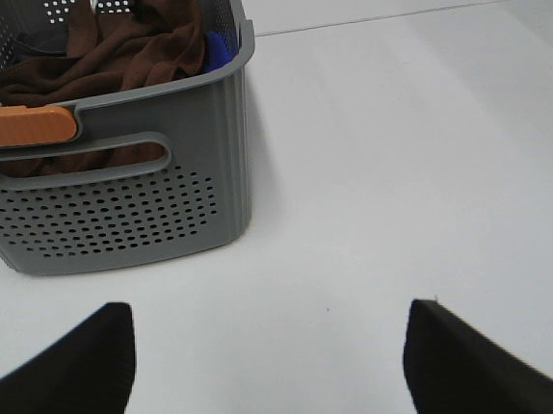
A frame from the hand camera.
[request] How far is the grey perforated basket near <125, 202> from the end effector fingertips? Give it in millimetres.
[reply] Around 270 mm.
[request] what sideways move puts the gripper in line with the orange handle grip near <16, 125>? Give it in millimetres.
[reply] Left: 147 mm.
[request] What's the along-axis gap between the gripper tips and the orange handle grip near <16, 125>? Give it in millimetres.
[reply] Around 184 mm.
